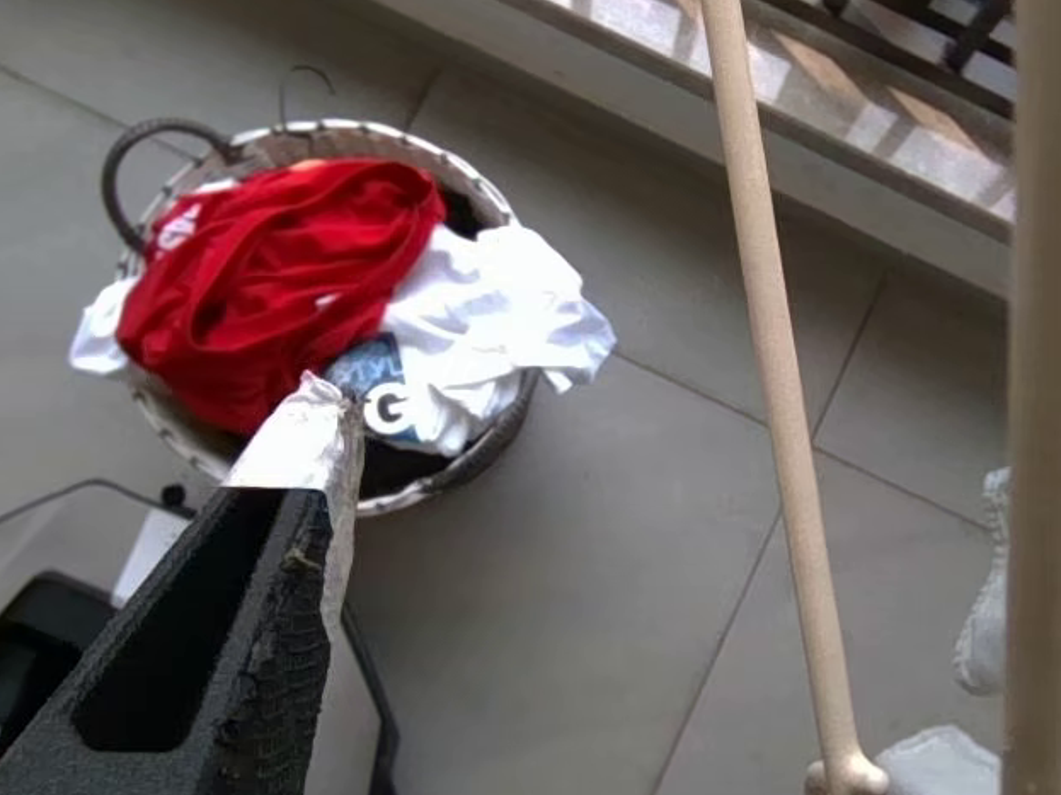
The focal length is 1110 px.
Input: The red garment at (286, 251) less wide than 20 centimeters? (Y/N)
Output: Y.
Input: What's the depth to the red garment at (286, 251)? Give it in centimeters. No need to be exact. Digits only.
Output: 92
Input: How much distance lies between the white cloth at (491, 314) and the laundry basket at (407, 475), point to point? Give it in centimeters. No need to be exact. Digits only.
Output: 16
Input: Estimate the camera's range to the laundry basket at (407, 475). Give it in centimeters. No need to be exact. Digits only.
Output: 99
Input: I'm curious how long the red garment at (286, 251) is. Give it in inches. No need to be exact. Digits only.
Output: 11
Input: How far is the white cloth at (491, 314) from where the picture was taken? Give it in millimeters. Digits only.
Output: 964
